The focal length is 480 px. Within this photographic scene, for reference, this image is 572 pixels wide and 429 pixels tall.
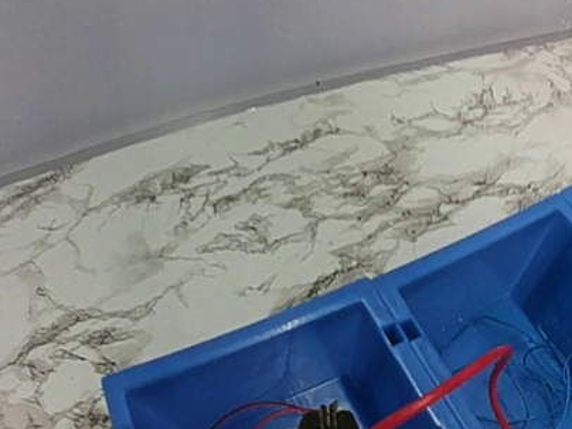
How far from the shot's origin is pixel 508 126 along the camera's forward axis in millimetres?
494

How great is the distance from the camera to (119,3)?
1.328 feet

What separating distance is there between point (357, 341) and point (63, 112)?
38.6 cm

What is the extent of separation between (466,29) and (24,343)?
633 mm

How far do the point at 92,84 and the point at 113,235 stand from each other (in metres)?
0.163

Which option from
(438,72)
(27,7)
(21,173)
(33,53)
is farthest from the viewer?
(438,72)

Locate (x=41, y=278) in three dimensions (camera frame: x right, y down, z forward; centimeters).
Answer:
(-22.2, 6.0, 39.5)

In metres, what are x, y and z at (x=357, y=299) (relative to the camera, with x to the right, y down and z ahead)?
(0.037, 0.045, 0.246)

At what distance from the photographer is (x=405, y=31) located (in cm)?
55.4

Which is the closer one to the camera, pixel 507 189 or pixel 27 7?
pixel 27 7

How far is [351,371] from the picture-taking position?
0.316 m

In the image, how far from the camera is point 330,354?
0.932 feet

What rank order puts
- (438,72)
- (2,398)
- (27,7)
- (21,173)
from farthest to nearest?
1. (438,72)
2. (21,173)
3. (27,7)
4. (2,398)

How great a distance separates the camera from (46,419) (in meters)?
0.317

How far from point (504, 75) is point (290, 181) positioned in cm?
32.9

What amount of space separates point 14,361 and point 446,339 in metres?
0.350

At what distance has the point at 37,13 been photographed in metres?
0.378

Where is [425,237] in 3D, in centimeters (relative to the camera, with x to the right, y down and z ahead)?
(12.2, 2.1, 40.8)

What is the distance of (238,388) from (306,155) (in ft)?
0.883

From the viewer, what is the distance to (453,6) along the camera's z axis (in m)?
0.548

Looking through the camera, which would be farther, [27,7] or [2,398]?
[27,7]

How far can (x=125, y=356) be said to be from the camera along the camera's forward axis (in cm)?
35.1

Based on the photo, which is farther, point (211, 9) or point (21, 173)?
point (21, 173)
